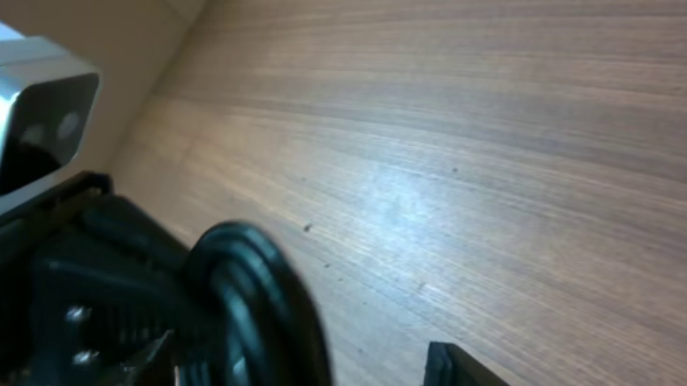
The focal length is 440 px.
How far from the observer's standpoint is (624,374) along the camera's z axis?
28.8 cm

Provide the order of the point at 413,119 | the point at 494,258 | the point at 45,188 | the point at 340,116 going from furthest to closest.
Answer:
the point at 340,116 > the point at 413,119 > the point at 494,258 > the point at 45,188

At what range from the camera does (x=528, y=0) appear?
453mm

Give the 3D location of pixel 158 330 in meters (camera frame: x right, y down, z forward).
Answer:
(-0.068, 0.051, 0.157)

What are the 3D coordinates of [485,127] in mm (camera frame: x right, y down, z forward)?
(129, -60, 418)

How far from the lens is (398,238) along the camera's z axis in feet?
1.372

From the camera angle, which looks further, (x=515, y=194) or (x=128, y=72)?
(x=128, y=72)

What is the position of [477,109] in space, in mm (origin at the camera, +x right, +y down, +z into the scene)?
(126, -79, 432)

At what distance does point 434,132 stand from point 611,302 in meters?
0.211

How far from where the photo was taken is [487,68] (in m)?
0.445

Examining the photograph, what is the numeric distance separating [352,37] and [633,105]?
1.110ft

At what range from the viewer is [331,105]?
1.804 feet

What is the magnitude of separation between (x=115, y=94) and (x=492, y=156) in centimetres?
73.8

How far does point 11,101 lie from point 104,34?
808 millimetres

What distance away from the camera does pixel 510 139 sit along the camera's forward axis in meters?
0.400

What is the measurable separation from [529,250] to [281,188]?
0.290m

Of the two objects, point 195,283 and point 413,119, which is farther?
point 413,119

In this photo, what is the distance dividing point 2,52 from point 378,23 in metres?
0.498

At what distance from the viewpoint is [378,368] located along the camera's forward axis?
375mm

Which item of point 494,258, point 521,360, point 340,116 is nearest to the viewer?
point 521,360

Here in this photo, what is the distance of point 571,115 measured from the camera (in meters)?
0.379

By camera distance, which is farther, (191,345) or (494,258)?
(494,258)

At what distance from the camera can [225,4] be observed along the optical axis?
851mm
